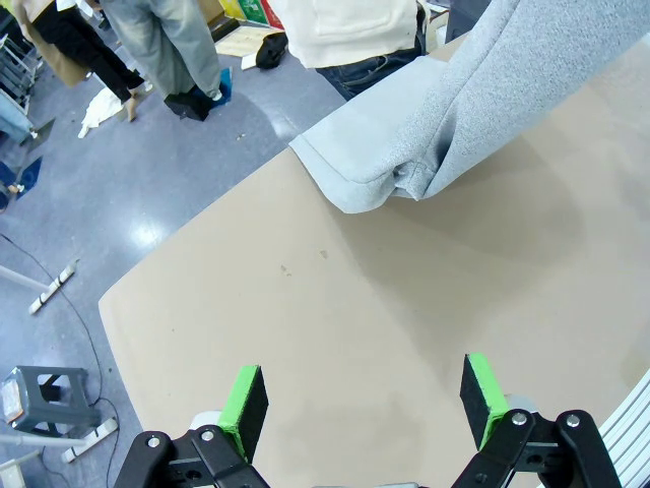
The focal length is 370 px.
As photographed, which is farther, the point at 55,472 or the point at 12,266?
the point at 12,266

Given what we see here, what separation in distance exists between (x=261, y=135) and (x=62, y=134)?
188.8 centimetres

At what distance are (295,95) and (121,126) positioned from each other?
1213mm

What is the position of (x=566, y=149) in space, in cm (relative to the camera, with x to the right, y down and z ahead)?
(35.5, -14.4, 44.1)

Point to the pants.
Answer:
(477, 112)

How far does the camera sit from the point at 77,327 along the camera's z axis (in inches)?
62.80

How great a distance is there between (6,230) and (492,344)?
3.205 metres

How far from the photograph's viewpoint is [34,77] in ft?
9.667

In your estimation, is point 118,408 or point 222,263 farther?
point 118,408

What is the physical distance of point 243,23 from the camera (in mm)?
2237

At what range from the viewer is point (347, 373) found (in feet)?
1.369

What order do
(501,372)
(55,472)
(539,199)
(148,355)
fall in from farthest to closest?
(55,472) → (148,355) → (539,199) → (501,372)

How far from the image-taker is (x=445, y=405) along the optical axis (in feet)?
1.233

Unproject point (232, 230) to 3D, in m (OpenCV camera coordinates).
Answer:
(-0.134, -0.027, 0.528)

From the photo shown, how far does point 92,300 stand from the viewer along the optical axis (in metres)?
1.629

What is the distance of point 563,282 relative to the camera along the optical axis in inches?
15.17

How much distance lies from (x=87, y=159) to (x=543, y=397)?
2624 mm

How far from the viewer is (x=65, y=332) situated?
5.277 feet
